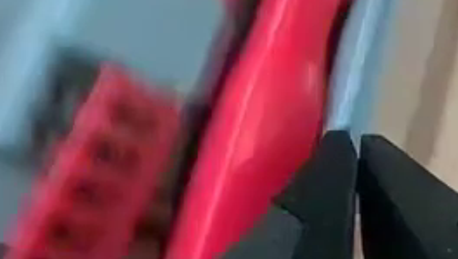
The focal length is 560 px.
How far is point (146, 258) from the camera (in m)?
0.104
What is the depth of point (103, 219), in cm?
10.1
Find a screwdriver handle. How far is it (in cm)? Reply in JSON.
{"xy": [262, 134], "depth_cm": 11.1}
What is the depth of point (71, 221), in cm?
9.9
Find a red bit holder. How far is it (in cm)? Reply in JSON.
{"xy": [92, 195], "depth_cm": 10.1}
